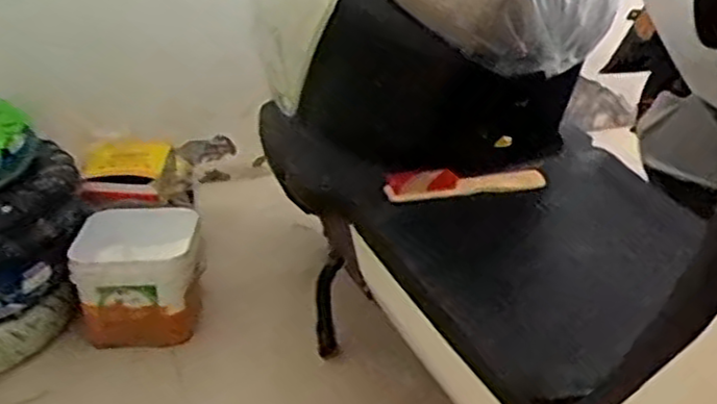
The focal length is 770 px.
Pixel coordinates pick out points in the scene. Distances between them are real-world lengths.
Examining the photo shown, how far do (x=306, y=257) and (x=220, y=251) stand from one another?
0.626 feet

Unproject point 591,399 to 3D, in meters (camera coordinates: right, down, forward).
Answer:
(0.188, 0.159, 0.618)

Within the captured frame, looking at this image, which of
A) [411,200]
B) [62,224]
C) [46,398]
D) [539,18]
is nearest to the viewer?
[539,18]

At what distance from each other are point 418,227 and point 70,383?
61.2 centimetres

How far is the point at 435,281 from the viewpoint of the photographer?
3.384 feet

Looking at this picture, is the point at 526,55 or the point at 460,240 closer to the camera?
the point at 526,55

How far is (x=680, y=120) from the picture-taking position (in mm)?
1463

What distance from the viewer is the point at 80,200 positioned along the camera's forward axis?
1.349m

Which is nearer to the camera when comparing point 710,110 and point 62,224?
point 62,224

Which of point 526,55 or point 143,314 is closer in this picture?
point 526,55

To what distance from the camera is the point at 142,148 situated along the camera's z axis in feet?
4.959

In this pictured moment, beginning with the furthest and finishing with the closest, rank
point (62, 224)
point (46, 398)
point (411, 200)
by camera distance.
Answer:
point (62, 224)
point (46, 398)
point (411, 200)

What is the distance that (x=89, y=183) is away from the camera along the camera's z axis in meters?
1.380

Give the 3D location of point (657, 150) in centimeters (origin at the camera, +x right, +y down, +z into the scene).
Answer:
(57.4, -9.9, 147.6)

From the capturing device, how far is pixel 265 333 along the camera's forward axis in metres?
1.414

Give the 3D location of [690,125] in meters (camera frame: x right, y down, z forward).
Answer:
(0.629, -0.145, 1.454)

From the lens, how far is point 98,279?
1.231 m

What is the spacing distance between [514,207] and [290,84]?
419mm

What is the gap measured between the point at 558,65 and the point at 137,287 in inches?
30.14

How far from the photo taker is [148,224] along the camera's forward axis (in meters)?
1.448

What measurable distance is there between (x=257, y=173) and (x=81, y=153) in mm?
680

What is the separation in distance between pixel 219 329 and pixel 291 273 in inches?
7.74

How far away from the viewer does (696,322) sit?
478 millimetres
